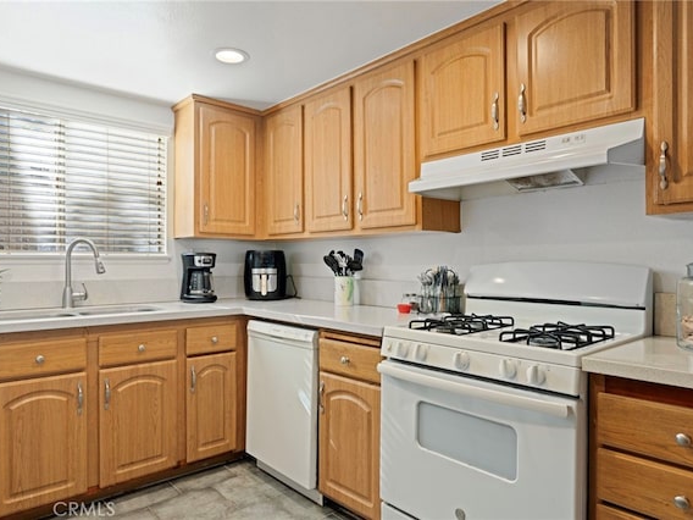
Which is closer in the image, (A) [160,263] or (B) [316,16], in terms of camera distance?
(B) [316,16]

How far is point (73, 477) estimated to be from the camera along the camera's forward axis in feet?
7.29

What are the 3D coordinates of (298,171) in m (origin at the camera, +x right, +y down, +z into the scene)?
(-0.29, -0.53, 2.97)

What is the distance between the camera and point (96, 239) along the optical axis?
115 inches

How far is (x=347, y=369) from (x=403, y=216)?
2.46 ft

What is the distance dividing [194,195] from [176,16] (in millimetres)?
1176

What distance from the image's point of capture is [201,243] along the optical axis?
10.8 ft

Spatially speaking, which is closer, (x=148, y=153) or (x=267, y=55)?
(x=267, y=55)

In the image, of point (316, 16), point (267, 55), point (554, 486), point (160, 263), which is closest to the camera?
point (554, 486)

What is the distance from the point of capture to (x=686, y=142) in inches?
57.9

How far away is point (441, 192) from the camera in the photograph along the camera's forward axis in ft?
7.15

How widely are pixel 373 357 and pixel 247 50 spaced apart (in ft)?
5.00

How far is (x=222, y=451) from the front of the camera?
2700 millimetres

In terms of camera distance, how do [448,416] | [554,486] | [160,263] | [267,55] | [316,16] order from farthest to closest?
[160,263] > [267,55] > [316,16] > [448,416] > [554,486]

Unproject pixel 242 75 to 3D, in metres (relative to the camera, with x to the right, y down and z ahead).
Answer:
(-0.55, -0.98, 2.62)

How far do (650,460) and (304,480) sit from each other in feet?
4.96

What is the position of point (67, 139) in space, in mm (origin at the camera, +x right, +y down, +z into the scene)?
(-1587, -685, 2823)

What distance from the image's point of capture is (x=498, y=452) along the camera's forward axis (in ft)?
5.10

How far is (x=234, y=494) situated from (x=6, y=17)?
2318mm

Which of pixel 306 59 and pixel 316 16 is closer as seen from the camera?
pixel 316 16

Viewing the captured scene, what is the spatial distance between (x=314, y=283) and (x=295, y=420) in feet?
3.62

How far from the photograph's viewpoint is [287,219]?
3.06 metres

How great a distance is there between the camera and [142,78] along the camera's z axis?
2.65m
